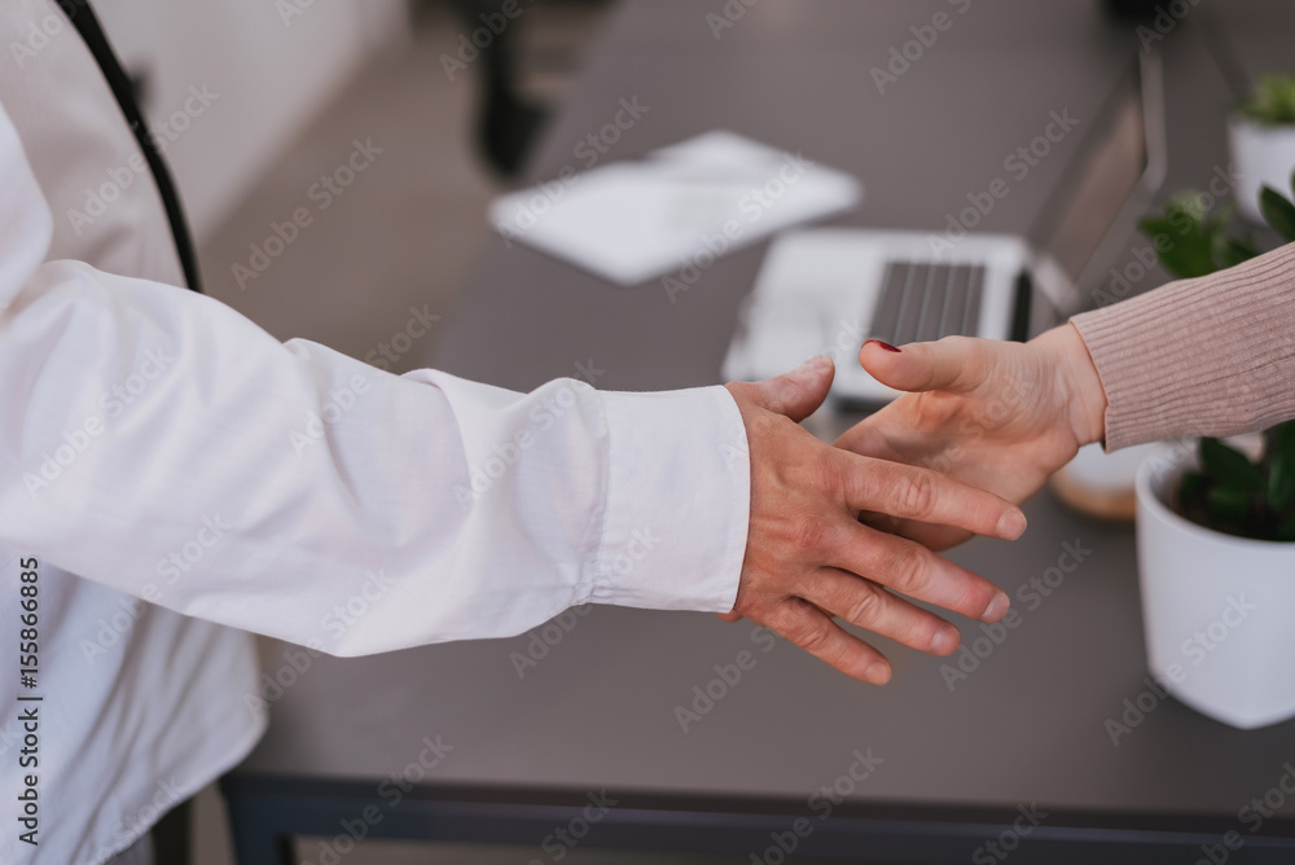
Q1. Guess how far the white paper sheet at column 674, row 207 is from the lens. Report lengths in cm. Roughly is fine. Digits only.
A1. 148

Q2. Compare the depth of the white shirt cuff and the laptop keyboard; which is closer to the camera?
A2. white shirt cuff

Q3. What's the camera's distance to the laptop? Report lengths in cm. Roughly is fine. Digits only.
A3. 129

